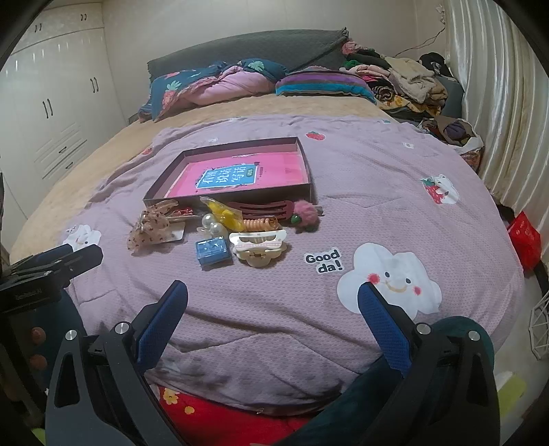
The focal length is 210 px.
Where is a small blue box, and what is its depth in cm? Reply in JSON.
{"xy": [210, 251], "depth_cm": 26.6}
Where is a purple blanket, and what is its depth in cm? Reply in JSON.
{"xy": [277, 338], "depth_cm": 21.1}
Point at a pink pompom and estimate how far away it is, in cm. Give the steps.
Pixel: (304, 208)
Edges: (301, 200), (310, 226)
Apparent size = √((310 - 301)² + (226 - 200)²) = 28 px
Real size ≈ 3.9 cm
Distance = focal length × real size / apparent size = 210 × 3.9 / 28 = 29.2 cm
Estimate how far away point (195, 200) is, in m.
0.334
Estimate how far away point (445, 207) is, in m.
0.301
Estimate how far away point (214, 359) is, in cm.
21.0
